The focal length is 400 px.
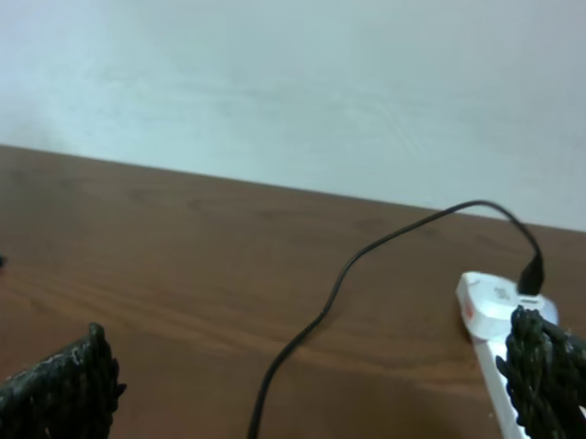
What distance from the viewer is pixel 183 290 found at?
398 millimetres

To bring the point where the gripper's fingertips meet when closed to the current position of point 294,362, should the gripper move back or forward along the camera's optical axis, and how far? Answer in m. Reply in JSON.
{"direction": "forward", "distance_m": 0.230}

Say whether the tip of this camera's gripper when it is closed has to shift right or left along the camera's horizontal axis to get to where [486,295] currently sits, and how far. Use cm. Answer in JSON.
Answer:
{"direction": "right", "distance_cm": 16.1}

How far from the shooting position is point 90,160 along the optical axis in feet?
2.263

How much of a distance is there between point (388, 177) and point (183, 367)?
0.415 meters

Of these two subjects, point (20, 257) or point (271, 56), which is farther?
point (271, 56)

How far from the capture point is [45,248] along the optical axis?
1.466 feet

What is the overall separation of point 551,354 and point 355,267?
38.0cm

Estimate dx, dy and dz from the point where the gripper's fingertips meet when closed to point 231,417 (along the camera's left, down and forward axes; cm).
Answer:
(4.5, 10.4, 18.2)

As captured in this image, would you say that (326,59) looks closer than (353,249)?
No

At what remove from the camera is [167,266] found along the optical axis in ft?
1.417

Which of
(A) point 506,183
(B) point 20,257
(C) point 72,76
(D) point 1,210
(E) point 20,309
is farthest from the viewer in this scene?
(C) point 72,76

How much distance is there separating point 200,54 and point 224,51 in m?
0.036

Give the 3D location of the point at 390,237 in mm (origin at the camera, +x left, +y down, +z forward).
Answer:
(-129, 23, 524)

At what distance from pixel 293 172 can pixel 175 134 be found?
0.200 m

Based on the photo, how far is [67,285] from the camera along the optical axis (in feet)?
1.284

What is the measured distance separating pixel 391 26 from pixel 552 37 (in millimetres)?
203

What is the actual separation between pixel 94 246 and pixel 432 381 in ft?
1.248

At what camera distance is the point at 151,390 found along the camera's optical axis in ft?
0.959

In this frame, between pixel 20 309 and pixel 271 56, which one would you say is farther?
pixel 271 56

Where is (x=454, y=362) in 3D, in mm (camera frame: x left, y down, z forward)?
(-139, 123, 336)

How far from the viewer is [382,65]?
0.540 m

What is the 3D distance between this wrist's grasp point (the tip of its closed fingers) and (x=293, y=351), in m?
0.253

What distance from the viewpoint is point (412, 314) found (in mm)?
389

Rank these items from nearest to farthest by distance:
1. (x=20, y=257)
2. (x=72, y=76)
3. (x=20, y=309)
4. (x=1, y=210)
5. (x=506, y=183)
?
(x=20, y=309), (x=20, y=257), (x=1, y=210), (x=506, y=183), (x=72, y=76)

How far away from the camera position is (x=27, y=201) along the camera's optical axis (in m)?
0.541

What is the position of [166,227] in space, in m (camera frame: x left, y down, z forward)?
(0.160, 0.010, 0.507)
